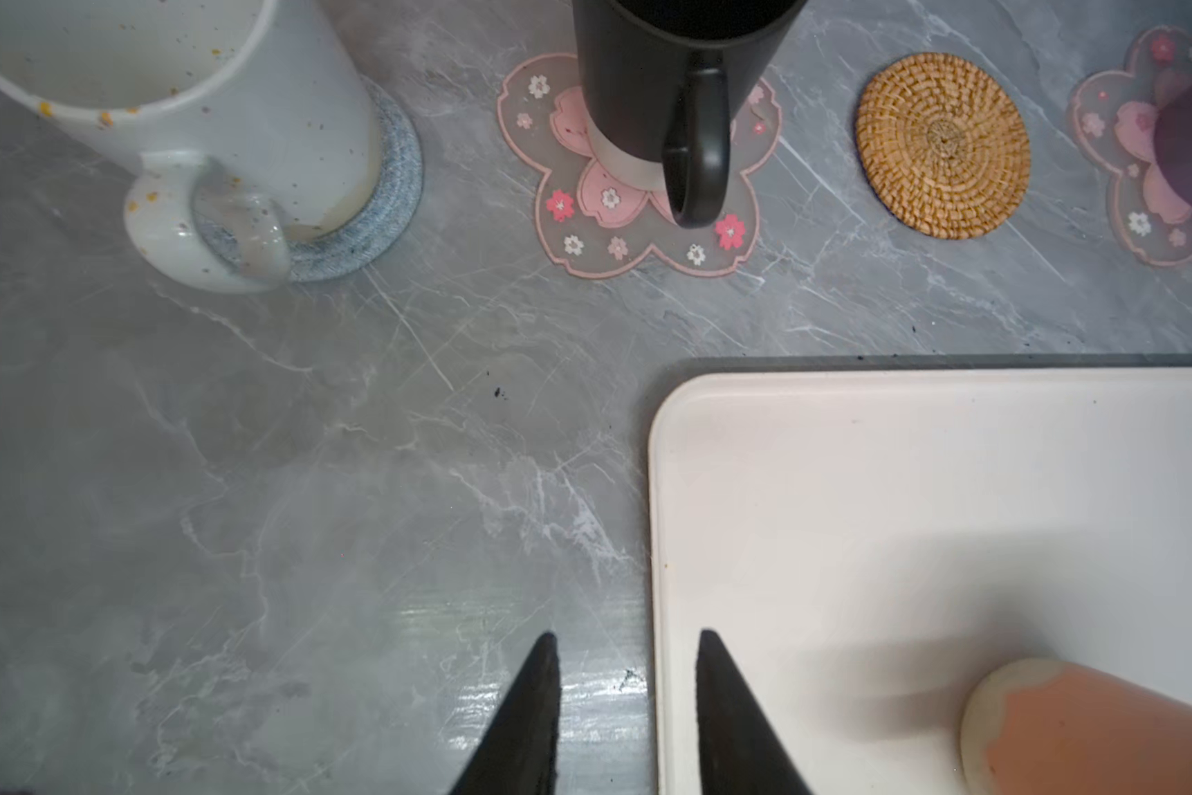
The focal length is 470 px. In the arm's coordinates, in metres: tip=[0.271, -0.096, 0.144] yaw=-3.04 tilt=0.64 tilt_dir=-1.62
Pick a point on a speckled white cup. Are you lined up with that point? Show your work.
Speckled white cup: at (115, 52)
Where the gripper would land if it went straight down: (592, 553)
Gap right in the picture: about -0.185 m
Gap up in the picture: about 0.184 m
Picture right, in the arm's axes = (cos(yaw), sin(yaw)) = (cos(-3.04), sin(-3.04)) = (-0.995, -0.101)
Picture up, in the arm's axes = (-sin(yaw), cos(yaw)) = (0.101, -0.995)
Move = gap right * picture right + gap up * picture up = -0.185 * (-0.995, -0.101) + 0.184 * (0.101, -0.995) = (0.203, -0.164) m
New position = tip + move = (0.271, -0.096) + (0.203, -0.164) = (0.474, -0.260) m
Length of the move = sqrt(0.203^2 + (-0.164)^2) = 0.261 m
Lined up (within 0.02 m)? 0.261 >= 0.02, so no
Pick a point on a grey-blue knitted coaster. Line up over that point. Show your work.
Grey-blue knitted coaster: at (328, 257)
Where the gripper would land if it went straight down: (592, 553)
Gap right in the picture: about -0.128 m
Gap up in the picture: about 0.132 m
Picture right, in the arm's axes = (cos(yaw), sin(yaw)) = (cos(-3.04), sin(-3.04)) = (-0.995, -0.101)
Picture up, in the arm's axes = (-sin(yaw), cos(yaw)) = (0.101, -0.995)
Move = gap right * picture right + gap up * picture up = -0.128 * (-0.995, -0.101) + 0.132 * (0.101, -0.995) = (0.141, -0.118) m
New position = tip + move = (0.271, -0.096) + (0.141, -0.118) = (0.412, -0.214) m
Length of the move = sqrt(0.141^2 + (-0.118)^2) = 0.184 m
Lined up before moving (within 0.02 m)? 0.184 >= 0.02, so no
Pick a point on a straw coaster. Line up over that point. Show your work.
Straw coaster: at (941, 133)
Where the gripper would land if it went straight down: (592, 553)
Gap right in the picture: about 0.200 m
Gap up in the picture: about 0.216 m
Picture right, in the arm's axes = (cos(yaw), sin(yaw)) = (cos(-3.04), sin(-3.04)) = (-0.995, -0.101)
Picture up, in the arm's axes = (-sin(yaw), cos(yaw)) = (0.101, -0.995)
Move = gap right * picture right + gap up * picture up = 0.200 * (-0.995, -0.101) + 0.216 * (0.101, -0.995) = (-0.177, -0.235) m
New position = tip + move = (0.271, -0.096) + (-0.177, -0.235) = (0.094, -0.331) m
Length of the move = sqrt((-0.177)^2 + (-0.235)^2) = 0.294 m
Lined up before moving (within 0.02 m)? 0.294 >= 0.02, so no
